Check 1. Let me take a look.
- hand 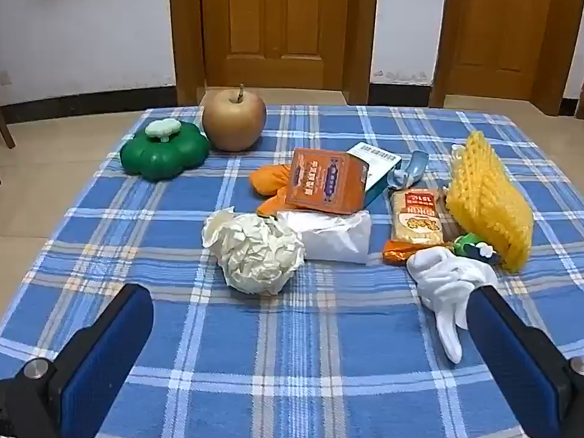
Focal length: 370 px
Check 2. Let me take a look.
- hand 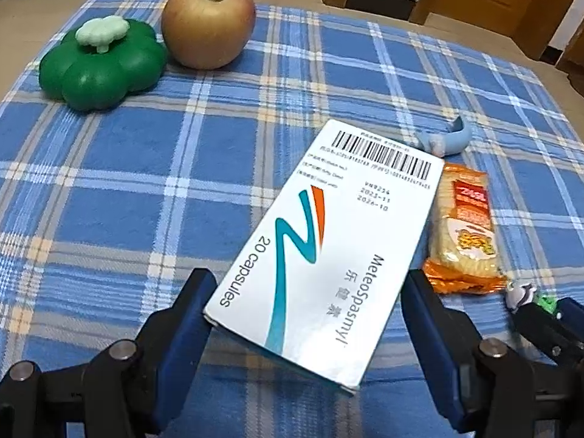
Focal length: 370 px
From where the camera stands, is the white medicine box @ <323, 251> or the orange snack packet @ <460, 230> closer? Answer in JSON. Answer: {"estimate": "white medicine box"}
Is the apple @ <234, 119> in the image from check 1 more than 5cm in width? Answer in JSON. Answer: {"estimate": true}
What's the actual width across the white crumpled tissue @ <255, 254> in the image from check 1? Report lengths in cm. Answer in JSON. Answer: {"estimate_cm": 6.6}
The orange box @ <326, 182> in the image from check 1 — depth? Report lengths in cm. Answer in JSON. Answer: {"estimate_cm": 27.4}
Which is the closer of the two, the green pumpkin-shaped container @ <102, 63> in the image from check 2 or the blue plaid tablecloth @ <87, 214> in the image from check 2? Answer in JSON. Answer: {"estimate": "blue plaid tablecloth"}
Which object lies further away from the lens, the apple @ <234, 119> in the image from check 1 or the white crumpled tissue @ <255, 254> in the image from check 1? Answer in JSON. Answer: {"estimate": "apple"}
